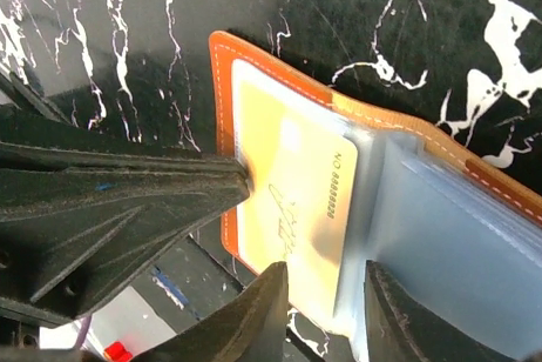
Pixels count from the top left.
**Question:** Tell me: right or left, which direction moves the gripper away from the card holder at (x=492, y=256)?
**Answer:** Left

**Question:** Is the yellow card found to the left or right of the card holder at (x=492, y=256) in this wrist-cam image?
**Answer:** Left

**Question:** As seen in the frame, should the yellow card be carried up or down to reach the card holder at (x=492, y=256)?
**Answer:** Down

